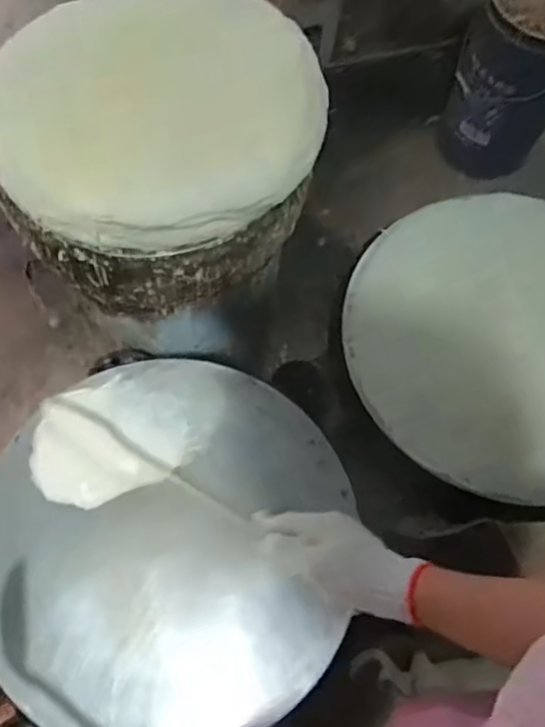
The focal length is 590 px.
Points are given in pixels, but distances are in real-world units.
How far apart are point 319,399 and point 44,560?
23.78 inches

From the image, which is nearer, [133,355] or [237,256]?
[237,256]

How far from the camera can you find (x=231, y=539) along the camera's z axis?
58.1 centimetres

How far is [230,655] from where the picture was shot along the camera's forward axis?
0.553 m

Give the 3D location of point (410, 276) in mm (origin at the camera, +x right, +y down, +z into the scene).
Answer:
(158, -98, 701)

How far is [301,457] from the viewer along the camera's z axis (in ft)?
2.026

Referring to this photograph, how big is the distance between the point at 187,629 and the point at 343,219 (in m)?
1.303

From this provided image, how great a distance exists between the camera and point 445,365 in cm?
66.5

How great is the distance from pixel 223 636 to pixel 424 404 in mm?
322

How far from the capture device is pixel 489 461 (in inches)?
24.51

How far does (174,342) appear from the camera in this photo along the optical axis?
895 mm

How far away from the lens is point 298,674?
1.796ft

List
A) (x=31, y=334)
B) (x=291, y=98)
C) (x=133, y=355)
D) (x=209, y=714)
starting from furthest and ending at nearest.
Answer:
(x=31, y=334) > (x=133, y=355) > (x=291, y=98) > (x=209, y=714)

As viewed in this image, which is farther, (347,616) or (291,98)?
(291,98)

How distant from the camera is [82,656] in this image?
53.4cm

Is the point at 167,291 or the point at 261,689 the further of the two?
the point at 167,291

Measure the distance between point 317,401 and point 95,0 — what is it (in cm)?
67.2

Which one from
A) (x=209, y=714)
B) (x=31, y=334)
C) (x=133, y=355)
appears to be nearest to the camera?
(x=209, y=714)

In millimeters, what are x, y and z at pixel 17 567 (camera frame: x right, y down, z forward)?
(-251, 200, 560)

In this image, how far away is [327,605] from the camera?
0.562m

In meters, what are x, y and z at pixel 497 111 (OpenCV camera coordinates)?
(0.543, -0.606, 1.507)

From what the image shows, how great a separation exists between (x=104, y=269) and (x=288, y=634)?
0.450m

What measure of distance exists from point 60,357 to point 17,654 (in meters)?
1.045
